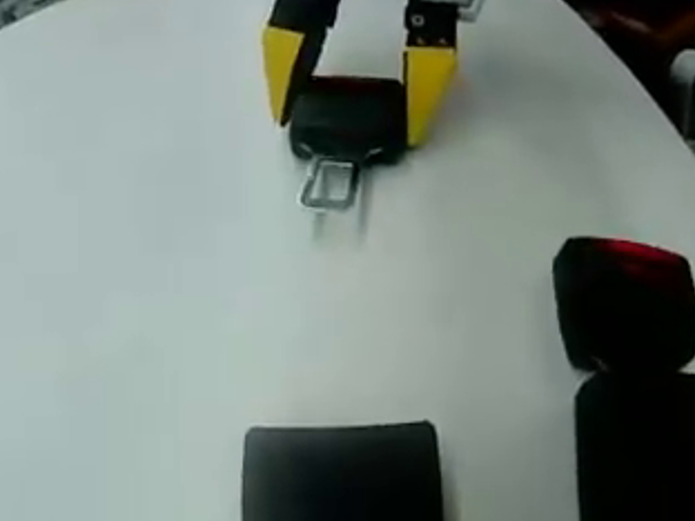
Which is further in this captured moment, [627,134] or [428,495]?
[627,134]

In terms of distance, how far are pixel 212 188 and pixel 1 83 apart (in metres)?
0.328

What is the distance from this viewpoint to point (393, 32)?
318 mm

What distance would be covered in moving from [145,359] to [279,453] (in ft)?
0.254

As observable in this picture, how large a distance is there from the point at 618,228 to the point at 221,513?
0.201 metres

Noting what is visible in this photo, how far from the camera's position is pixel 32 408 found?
0.143m

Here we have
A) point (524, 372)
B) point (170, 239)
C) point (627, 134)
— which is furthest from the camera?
point (627, 134)

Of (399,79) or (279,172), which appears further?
(399,79)

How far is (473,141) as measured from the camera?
0.745 feet

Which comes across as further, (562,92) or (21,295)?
(562,92)

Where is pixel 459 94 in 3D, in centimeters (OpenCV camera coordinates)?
(6.4, -9.7, 25.5)

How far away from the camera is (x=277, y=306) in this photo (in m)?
0.168

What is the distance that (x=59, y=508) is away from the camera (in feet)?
0.396

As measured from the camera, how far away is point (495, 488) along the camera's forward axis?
0.127 meters

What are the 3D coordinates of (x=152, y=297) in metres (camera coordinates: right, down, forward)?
(-0.076, 0.012, 0.172)

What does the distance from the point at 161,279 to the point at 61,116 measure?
18.5 cm

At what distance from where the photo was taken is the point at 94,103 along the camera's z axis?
0.892 ft

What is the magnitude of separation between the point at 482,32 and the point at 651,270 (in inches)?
9.89

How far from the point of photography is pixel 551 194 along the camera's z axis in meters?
0.205

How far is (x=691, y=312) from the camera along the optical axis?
132 mm

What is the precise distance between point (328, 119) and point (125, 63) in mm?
205

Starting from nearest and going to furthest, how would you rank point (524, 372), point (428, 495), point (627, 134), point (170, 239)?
point (428, 495) → point (524, 372) → point (170, 239) → point (627, 134)

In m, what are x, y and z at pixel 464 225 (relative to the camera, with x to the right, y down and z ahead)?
(0.048, -0.015, 0.191)
